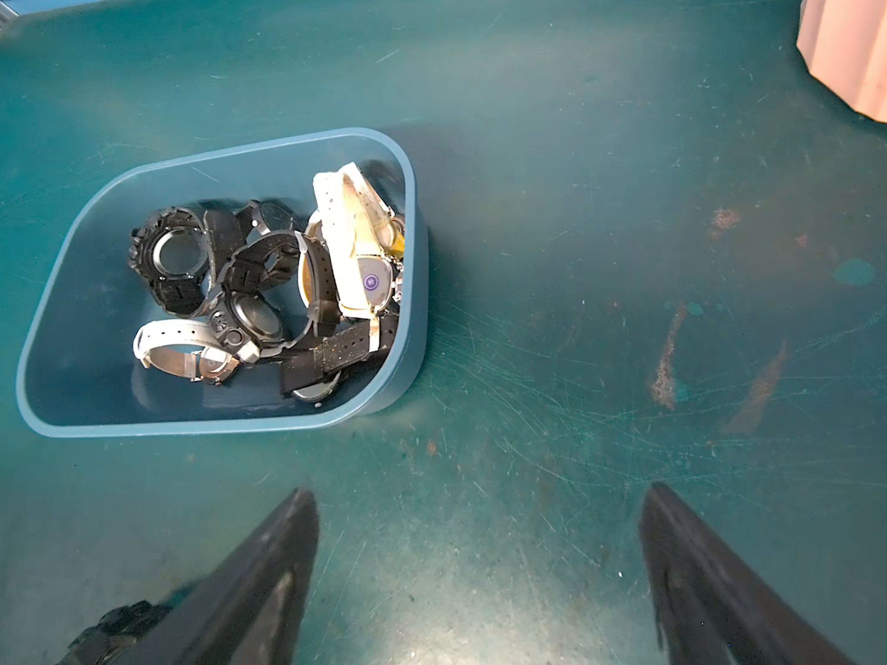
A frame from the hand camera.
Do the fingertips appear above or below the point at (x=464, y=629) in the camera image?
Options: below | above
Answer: above
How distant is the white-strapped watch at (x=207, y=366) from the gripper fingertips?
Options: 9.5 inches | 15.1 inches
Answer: 9.5 inches
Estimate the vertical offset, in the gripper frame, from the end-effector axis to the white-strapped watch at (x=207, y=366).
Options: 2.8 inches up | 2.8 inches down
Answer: 2.8 inches down
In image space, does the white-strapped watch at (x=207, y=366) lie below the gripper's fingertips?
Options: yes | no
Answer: no
